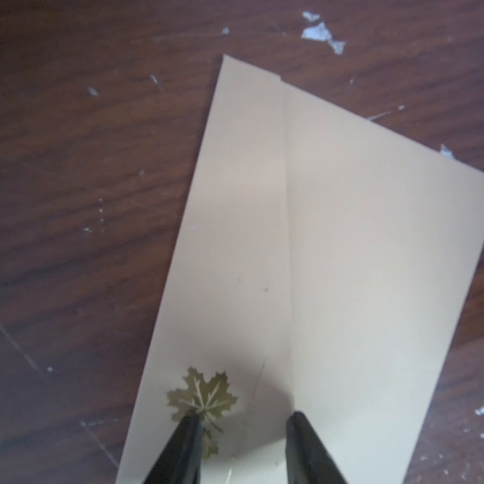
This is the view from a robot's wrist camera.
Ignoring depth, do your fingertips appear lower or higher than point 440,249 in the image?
The fingertips are lower in the image.

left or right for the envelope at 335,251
Should be right.

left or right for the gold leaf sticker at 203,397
Should be left.

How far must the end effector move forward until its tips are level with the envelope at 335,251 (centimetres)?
Roughly 2.2cm ahead of the tips.

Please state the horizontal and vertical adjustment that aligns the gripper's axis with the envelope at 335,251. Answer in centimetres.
It's 3.3cm right and 4.5cm up in the gripper's frame.

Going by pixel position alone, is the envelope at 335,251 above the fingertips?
Yes.

